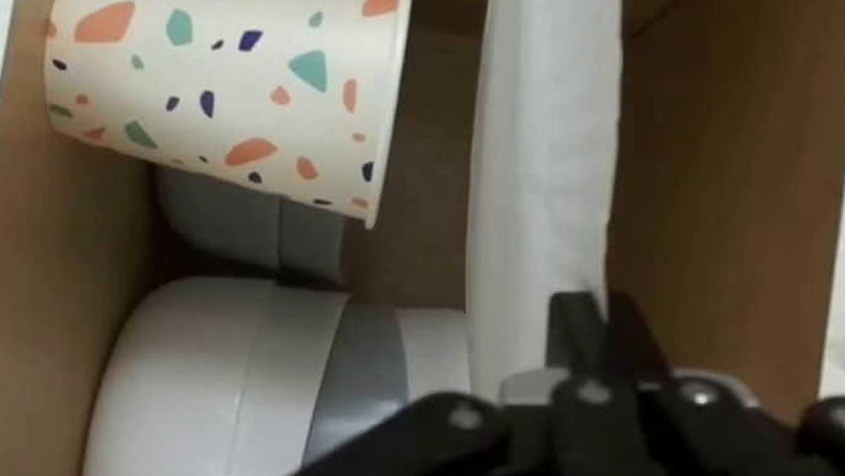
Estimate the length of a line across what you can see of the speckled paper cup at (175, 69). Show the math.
True size ≈ 11.3 cm
Endpoints: (47, 50), (396, 102)
Size in pixels = √((396 - 47)² + (102 - 50)²) = 353 px
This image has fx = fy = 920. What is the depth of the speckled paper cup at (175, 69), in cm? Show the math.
Distance from the camera = focal length · true size / size in pixels = 920 · 11.3 / 353 = 29.5 cm
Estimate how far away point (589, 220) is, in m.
0.169
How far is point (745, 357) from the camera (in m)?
0.335
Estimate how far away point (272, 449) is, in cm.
40.6
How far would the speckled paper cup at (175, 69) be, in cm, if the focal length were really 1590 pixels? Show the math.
Distance from the camera = focal length · true size / size in pixels = 1590 · 11.3 / 353 = 50.9 cm
